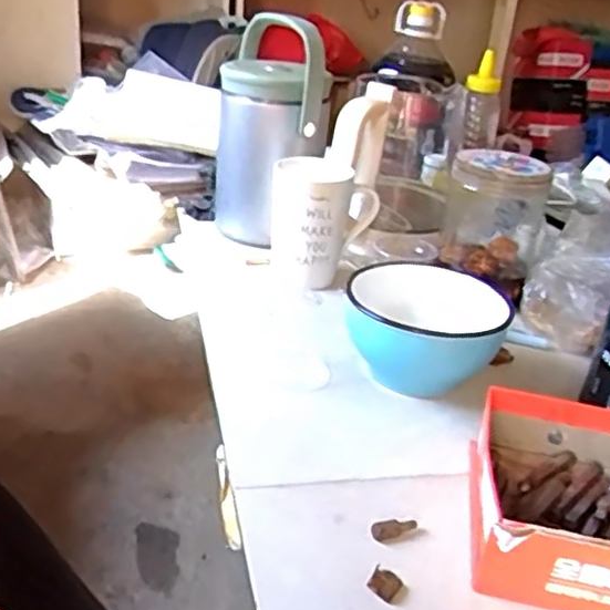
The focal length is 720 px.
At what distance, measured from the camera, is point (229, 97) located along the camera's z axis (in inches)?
31.79

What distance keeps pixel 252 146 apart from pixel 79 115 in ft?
3.19

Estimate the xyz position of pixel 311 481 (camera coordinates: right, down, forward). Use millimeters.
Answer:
(5, 121, 496)

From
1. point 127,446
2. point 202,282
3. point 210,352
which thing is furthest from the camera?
point 202,282

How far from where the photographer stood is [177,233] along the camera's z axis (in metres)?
1.85

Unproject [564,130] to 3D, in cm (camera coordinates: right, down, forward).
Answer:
(93.3, -63.1, 258.8)

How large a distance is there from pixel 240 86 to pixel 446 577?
57.1 cm

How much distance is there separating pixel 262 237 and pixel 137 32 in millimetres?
1387

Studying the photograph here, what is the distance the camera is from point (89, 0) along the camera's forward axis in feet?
6.84

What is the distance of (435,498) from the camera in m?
0.49

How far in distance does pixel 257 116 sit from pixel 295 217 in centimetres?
14.5

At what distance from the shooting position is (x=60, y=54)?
1.76 m

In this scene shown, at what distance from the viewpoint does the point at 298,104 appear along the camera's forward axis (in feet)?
2.59

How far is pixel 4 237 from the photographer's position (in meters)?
1.62

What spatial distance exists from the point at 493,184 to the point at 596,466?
0.30 m

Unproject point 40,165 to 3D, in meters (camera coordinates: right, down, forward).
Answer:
(-0.593, -0.313, 1.598)

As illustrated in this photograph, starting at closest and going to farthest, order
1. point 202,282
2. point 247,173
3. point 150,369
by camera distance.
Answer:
point 247,173, point 150,369, point 202,282

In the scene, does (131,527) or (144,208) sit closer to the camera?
(131,527)

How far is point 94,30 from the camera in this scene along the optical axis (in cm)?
209.6

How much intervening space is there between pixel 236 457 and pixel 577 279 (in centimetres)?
41.0

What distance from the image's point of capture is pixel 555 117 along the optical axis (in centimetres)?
255.1

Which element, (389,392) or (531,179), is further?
(531,179)

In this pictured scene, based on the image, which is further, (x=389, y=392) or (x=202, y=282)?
(x=202, y=282)
